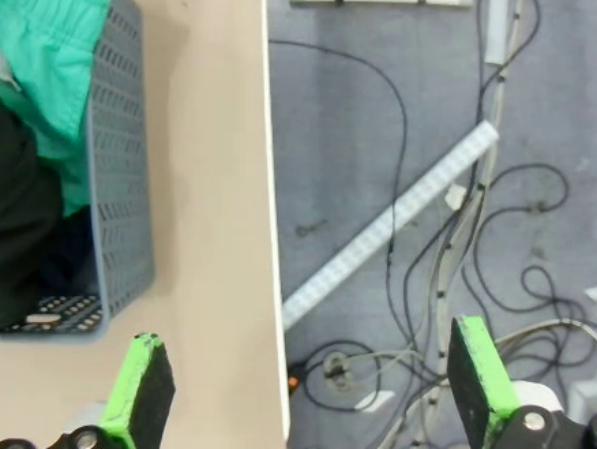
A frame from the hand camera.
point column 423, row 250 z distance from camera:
114.6 centimetres
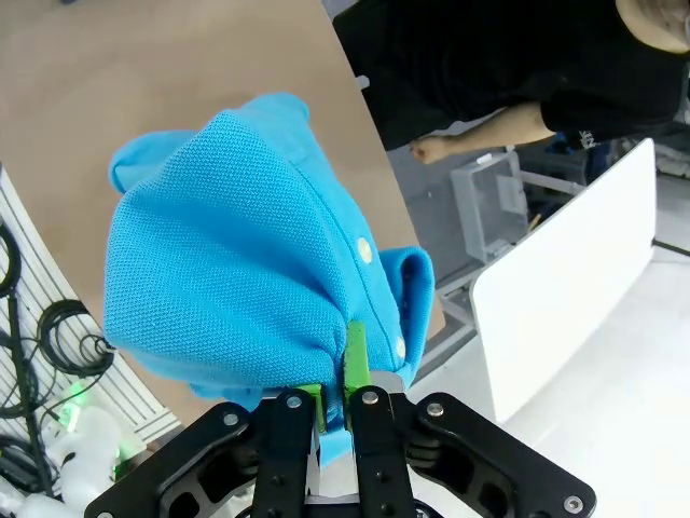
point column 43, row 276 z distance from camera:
61.4 centimetres
